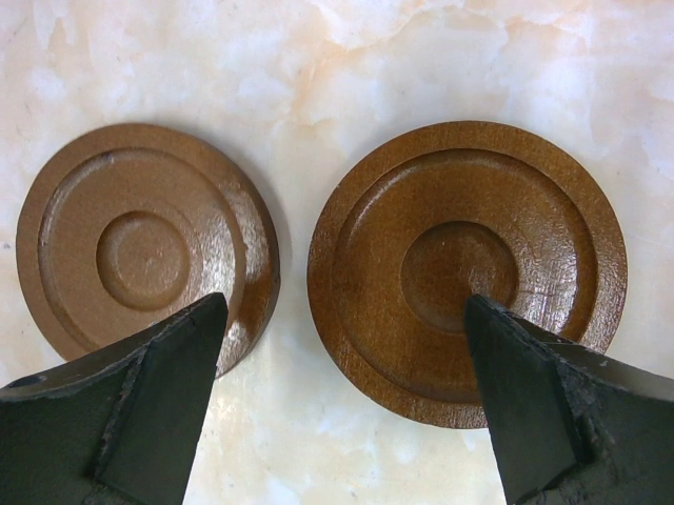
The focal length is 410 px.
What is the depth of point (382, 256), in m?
0.15
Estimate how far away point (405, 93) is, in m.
0.15
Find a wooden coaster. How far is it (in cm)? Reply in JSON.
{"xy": [461, 209], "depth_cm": 14.4}
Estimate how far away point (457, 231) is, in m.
0.15
